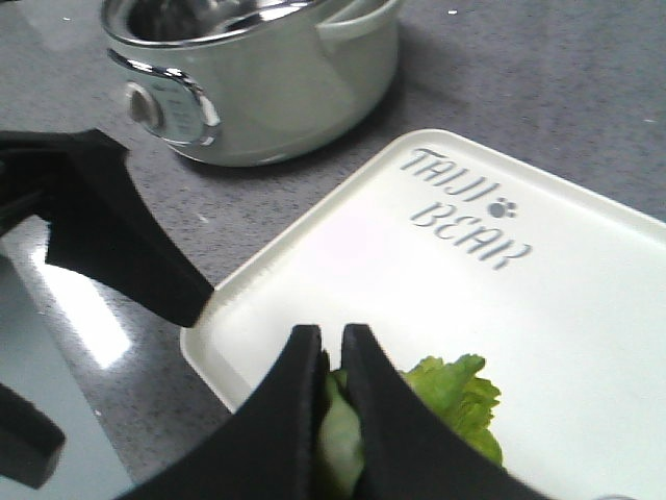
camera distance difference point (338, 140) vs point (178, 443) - 15.4 cm
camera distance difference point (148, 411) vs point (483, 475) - 26.9 cm
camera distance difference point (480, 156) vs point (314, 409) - 32.0 cm
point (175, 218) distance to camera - 44.4 cm
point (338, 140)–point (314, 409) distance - 39.5 cm
